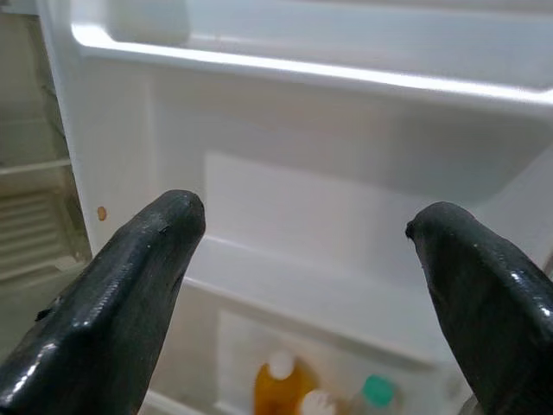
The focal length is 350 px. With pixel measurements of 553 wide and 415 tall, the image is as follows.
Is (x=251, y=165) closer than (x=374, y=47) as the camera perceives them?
No

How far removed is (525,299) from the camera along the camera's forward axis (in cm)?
6.0

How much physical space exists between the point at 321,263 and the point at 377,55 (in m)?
0.207

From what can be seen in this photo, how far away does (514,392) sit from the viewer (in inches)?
2.45

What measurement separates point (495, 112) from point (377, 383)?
30.3 centimetres

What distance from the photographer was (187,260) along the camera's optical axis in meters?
0.094

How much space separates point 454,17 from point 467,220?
154mm

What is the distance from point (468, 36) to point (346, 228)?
185 millimetres

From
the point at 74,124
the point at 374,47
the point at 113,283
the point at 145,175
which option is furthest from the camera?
the point at 145,175

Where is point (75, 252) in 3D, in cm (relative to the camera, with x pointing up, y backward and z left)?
(-8.4, -56.8, 33.0)

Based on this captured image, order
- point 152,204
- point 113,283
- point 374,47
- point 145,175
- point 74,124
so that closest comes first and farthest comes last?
1. point 113,283
2. point 152,204
3. point 374,47
4. point 74,124
5. point 145,175

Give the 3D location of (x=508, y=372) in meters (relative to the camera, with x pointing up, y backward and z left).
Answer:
(-0.031, -0.063, -0.043)

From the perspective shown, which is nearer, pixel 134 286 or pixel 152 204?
pixel 134 286

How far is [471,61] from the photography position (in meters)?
0.189

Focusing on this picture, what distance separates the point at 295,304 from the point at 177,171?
0.600 feet

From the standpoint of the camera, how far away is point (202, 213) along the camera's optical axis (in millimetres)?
103

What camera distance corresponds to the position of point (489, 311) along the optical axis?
0.222ft

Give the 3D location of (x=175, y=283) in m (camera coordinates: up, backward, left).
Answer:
(-0.020, -0.085, 0.024)

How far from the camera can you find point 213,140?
338mm

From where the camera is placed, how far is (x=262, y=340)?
17.53 inches

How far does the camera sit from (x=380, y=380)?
1.231 ft

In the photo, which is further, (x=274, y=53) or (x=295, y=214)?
(x=295, y=214)

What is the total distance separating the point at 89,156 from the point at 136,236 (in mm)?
275
